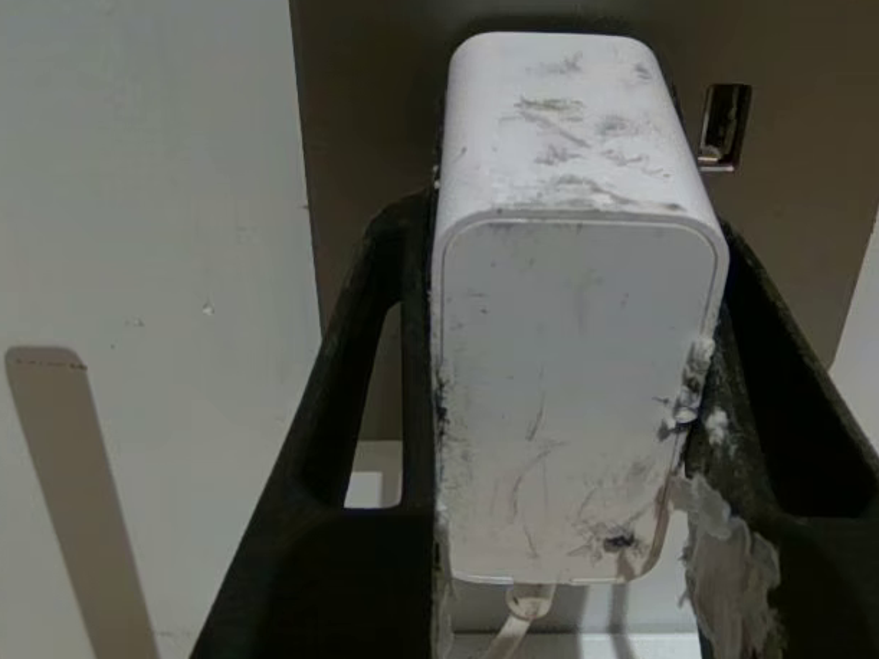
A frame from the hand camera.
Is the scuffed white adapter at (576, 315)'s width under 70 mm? yes
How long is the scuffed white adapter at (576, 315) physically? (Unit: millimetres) Probably 73 mm.
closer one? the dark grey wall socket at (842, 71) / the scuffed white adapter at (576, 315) The scuffed white adapter.
